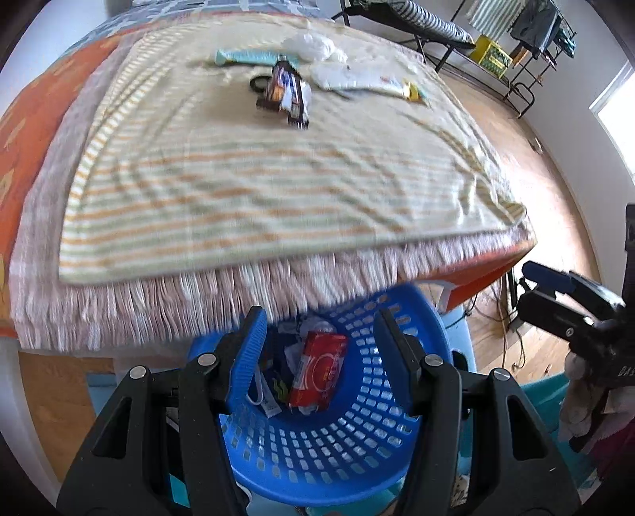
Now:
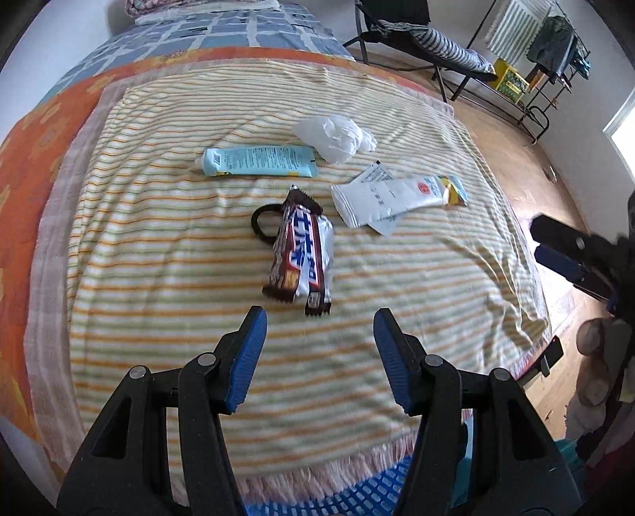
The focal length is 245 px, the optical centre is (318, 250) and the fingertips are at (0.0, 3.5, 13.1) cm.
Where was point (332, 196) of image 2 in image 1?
[310, 73]
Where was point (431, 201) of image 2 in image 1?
[391, 89]
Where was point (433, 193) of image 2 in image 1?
[393, 84]
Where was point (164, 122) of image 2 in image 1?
[181, 45]
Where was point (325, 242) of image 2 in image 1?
[304, 93]
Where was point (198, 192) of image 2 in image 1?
[210, 72]
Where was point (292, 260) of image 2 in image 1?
[279, 83]
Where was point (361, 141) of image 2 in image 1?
[333, 50]
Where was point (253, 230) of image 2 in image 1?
[250, 86]
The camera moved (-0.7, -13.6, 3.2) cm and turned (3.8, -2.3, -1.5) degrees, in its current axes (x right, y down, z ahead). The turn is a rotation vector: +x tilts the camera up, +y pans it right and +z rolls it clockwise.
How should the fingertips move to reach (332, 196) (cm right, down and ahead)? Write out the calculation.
In image 1: (310, 73)
Lens distortion: too large to triangulate
Depth ≈ 20.0 cm
Right of the camera = (x - centre x) · depth / focal length = (332 - 318) · 20.0 / 245 = 1.1 cm
Down from the camera = (y - centre y) · depth / focal length = (196 - 250) · 20.0 / 245 = -4.4 cm
Offset = (right, down, depth) - fingertips = (1.1, -4.4, 20.0) - (0.0, 3.5, 13.1) = (1.1, -7.9, 6.9) cm
Between the fingers? no
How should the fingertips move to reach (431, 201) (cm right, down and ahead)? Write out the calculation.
In image 1: (391, 89)
Lens distortion: too large to triangulate
Depth ≈ 22.8 cm
Right of the camera ≈ 11.5 cm
Down from the camera ≈ -5.0 cm
Offset = (right, down, depth) - fingertips = (11.5, -5.0, 22.8) - (0.0, 3.5, 13.1) = (11.5, -8.5, 9.7) cm
Between the fingers? no
